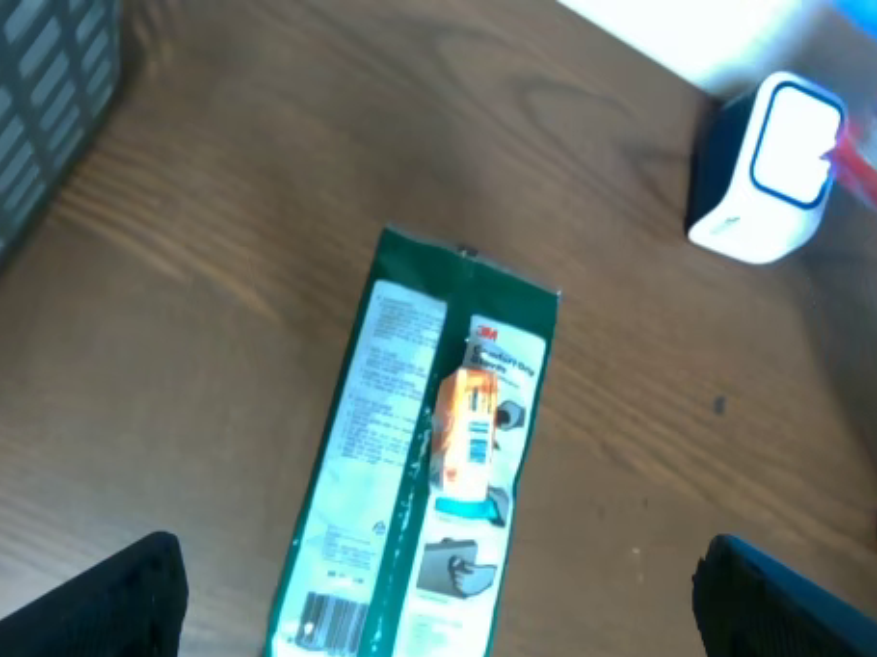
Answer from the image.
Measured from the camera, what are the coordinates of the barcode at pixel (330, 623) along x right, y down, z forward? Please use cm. (-6.0, 15.7, 35.5)
